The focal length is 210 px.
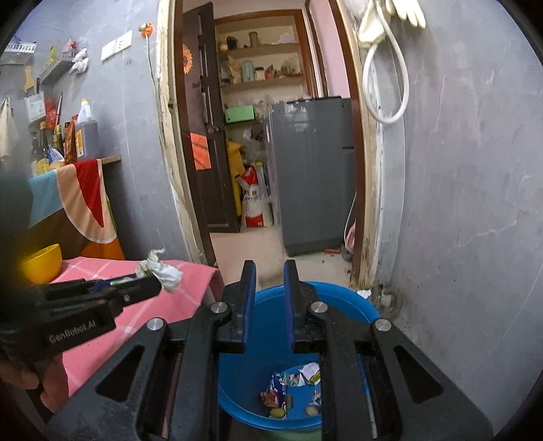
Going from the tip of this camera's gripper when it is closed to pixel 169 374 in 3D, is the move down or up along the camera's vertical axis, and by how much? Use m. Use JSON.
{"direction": "down", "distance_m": 0.019}

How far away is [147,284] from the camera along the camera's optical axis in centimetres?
14.0

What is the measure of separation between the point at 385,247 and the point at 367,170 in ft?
1.070

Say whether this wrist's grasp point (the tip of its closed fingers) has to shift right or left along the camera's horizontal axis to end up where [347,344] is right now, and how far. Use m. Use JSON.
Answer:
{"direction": "right", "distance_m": 0.025}

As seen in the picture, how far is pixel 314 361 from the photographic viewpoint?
0.419 meters

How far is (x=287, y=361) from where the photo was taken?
42.0 cm

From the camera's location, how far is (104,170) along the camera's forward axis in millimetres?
648

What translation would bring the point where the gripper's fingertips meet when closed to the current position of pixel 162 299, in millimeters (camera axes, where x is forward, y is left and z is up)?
(111, 144, -77)

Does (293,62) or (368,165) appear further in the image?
(293,62)

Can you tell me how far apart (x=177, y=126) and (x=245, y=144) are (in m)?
0.978

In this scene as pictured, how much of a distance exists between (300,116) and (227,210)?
924 mm

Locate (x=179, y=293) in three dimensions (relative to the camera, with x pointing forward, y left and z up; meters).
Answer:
(0.266, 0.127, -0.112)

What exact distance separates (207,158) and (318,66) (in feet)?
4.099

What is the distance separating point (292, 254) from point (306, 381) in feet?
2.844

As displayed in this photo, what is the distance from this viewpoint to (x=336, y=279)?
96.9cm

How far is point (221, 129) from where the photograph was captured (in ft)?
4.571

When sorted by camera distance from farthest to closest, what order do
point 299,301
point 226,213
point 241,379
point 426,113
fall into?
point 226,213 > point 426,113 > point 241,379 > point 299,301

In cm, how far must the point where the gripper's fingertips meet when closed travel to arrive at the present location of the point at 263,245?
128.2

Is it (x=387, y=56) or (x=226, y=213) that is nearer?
(x=387, y=56)

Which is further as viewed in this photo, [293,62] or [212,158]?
[293,62]

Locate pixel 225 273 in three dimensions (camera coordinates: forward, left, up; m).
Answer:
(1.167, 0.247, -0.335)

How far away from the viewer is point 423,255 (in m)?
0.557

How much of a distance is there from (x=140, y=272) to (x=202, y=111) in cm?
148.5

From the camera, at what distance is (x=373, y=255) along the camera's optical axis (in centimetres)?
77.4

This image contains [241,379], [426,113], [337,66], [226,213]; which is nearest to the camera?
[241,379]

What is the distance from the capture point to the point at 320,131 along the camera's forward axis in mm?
967

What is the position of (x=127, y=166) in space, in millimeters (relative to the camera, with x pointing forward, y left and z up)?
(650, 539, 189)
